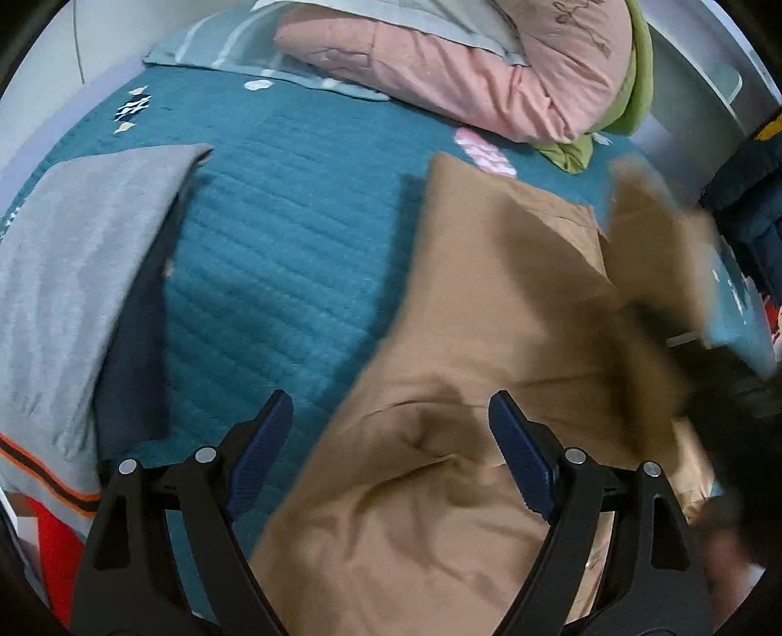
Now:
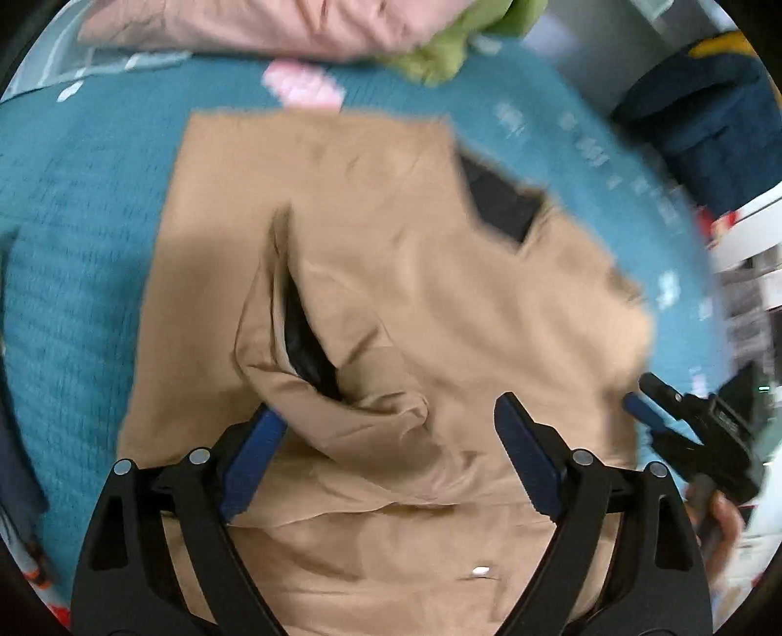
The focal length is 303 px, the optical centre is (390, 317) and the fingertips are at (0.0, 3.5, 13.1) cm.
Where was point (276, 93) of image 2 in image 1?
[470, 156]
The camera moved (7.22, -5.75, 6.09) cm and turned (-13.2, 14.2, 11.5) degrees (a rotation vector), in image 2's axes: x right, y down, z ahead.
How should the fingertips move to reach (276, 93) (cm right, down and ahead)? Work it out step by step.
Match in image 1: (470, 156)
Lens distortion: too large to triangulate
Estimated depth ≈ 18.8 cm
Right of the camera ≈ -9.6 cm
Down from the camera ≈ -18.7 cm
From the fingertips = (right, down, depth) - fingertips = (-9.6, -18.7, 18.8) - (0.0, 3.5, 13.1) = (-9.6, -22.2, 5.7) cm
Is that point where the fingertips would close? no
